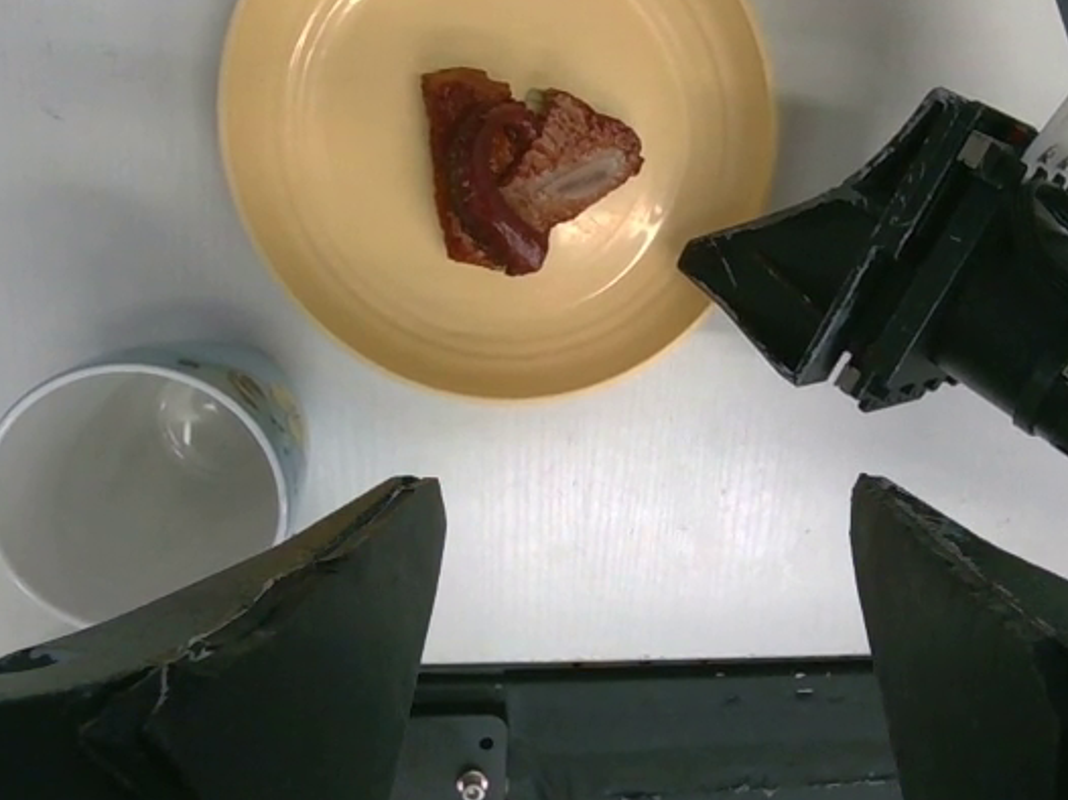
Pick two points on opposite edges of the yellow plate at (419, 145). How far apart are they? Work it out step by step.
Actual span ≈ 20.1 cm
Edges: (222, 145), (774, 145)
Span in the image = 774 − 222 = 552 px
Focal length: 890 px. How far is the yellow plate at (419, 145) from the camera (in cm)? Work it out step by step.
Depth = focal length × actual span / span in the image = 890 × 20.1 / 552 = 32.4 cm
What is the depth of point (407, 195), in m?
0.339
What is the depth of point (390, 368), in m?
0.328
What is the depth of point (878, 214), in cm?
27.7
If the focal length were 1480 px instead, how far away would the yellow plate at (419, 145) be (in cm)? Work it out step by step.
Depth = focal length × actual span / span in the image = 1480 × 20.1 / 552 = 53.9 cm
